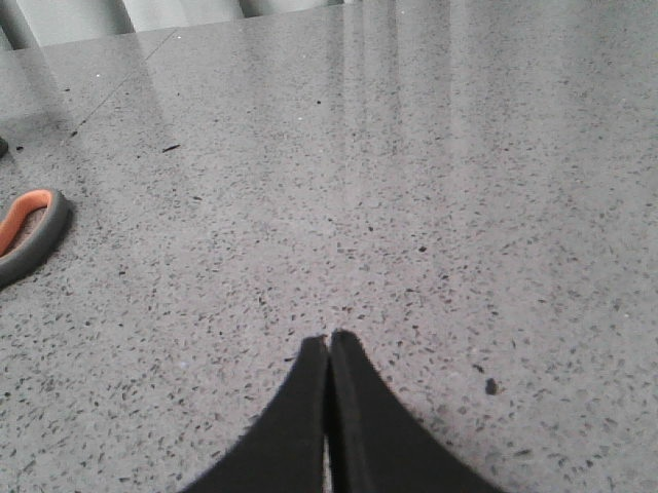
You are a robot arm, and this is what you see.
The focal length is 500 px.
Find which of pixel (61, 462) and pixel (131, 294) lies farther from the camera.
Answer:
pixel (131, 294)
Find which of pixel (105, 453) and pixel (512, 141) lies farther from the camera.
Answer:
pixel (512, 141)
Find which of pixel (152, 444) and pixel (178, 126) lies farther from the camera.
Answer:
pixel (178, 126)
